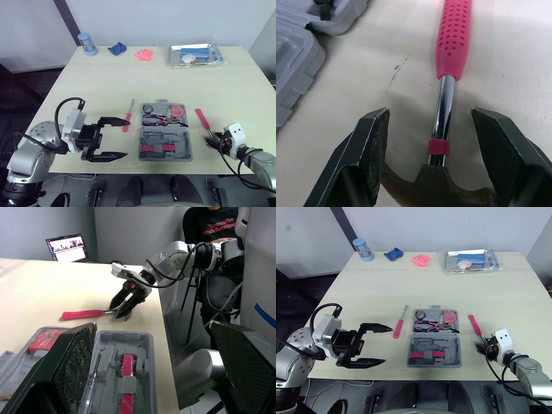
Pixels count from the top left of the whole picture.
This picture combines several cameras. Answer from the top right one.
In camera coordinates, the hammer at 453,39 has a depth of 4.5 in.
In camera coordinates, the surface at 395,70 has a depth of 4.9 in.
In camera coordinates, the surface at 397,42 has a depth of 5.2 in.
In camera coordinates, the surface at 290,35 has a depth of 4.9 in.
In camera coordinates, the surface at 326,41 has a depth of 5.5 in.
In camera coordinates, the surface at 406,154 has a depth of 3.9 in.
